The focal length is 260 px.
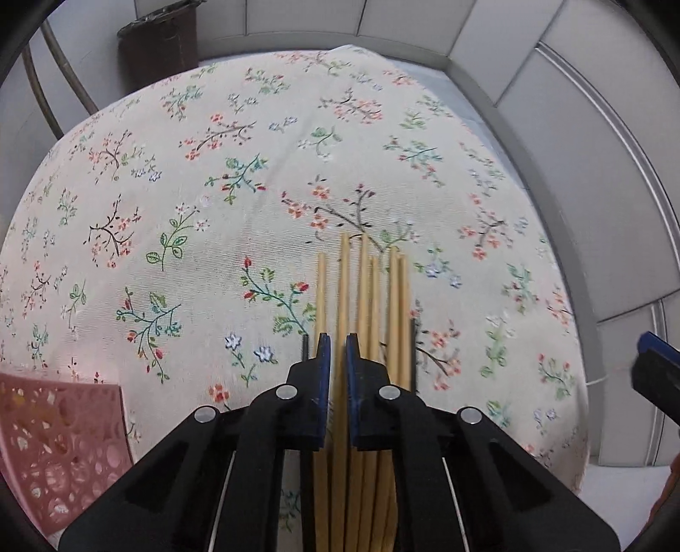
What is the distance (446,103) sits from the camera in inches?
27.89

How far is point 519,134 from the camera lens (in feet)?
1.907

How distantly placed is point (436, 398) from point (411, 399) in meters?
0.075

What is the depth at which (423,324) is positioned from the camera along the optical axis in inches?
5.84

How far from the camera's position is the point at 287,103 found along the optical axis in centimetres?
18.3

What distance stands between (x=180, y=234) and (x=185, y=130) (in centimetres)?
9.8

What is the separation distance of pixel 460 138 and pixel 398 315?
0.623ft

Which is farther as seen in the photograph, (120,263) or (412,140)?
(412,140)

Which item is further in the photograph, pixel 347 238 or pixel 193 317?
pixel 347 238

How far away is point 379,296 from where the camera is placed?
0.488 feet

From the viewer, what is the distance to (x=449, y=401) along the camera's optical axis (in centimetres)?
13.5

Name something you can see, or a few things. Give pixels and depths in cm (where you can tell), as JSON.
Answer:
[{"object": "pink basket", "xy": [56, 442]}, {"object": "floral tablecloth", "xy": [239, 170], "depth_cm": 15.4}]

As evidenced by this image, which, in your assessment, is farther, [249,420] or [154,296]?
[154,296]

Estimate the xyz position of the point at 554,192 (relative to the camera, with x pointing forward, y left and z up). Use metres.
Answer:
(0.515, -0.595, 0.235)

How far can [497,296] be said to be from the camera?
0.532 feet

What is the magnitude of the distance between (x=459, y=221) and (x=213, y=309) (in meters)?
0.170

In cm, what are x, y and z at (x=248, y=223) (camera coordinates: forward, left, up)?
(14.6, 5.4, 3.2)

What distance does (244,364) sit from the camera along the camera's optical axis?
12.6cm
